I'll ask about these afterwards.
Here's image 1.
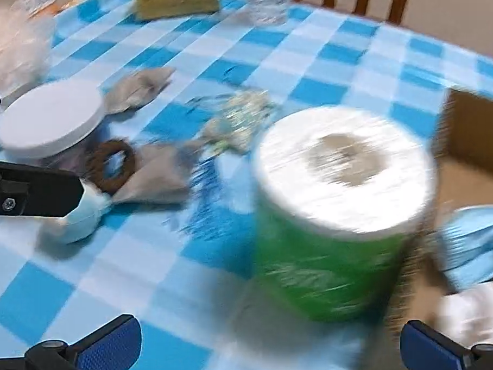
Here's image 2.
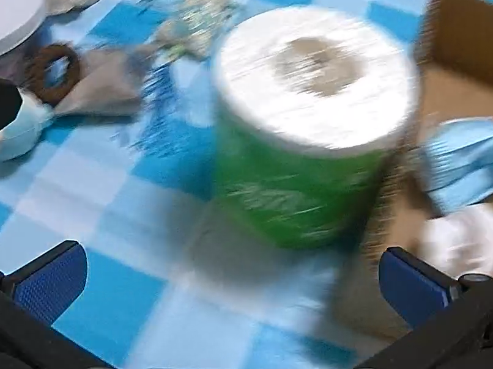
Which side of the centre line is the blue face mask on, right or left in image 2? right
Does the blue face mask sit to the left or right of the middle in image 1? right
